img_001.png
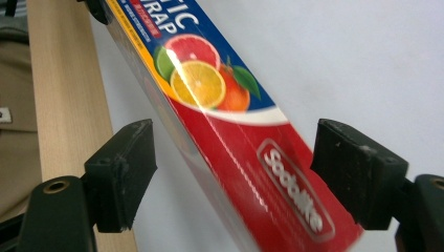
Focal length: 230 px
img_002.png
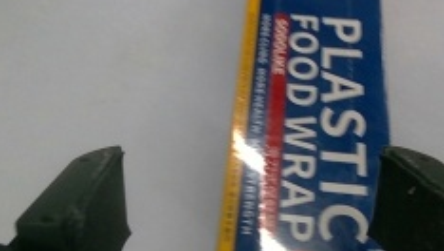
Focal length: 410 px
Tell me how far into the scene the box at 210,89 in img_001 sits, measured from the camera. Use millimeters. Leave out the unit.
130
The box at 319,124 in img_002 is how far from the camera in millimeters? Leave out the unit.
132
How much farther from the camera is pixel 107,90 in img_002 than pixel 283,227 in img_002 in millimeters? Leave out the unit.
93
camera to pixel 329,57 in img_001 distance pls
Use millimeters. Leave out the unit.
262
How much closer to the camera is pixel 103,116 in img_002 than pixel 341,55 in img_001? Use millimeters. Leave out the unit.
62
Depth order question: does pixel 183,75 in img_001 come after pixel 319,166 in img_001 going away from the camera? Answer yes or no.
Yes
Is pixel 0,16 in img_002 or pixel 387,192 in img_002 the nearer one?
pixel 387,192 in img_002
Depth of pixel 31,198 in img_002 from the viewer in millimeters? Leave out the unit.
182
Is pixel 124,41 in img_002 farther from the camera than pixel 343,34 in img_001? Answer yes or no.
No
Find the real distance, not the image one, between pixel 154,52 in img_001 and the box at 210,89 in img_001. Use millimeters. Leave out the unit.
38
